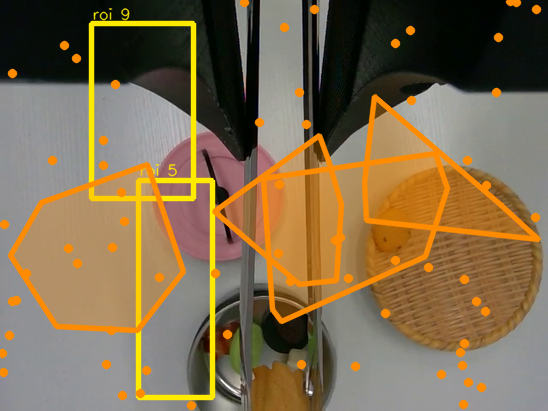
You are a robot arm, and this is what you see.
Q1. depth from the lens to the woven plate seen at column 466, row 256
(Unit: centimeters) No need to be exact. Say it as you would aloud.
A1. thirty-four centimetres

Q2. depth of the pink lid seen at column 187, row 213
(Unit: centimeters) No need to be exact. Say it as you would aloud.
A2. thirty-one centimetres

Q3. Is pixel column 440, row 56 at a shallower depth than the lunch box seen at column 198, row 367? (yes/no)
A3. yes

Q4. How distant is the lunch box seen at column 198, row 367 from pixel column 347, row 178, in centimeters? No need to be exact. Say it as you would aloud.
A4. twenty-three centimetres

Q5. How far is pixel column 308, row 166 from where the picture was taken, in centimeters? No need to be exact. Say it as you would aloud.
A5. thirty-three centimetres

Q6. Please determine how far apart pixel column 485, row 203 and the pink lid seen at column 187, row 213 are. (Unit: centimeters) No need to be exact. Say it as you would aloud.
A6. twenty-nine centimetres

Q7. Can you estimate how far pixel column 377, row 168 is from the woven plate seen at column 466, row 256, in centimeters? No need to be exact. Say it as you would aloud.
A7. thirteen centimetres

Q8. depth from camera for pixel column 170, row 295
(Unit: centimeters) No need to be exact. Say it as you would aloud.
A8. thirty-two centimetres

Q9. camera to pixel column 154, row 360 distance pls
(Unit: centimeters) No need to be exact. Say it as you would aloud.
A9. thirty-two centimetres

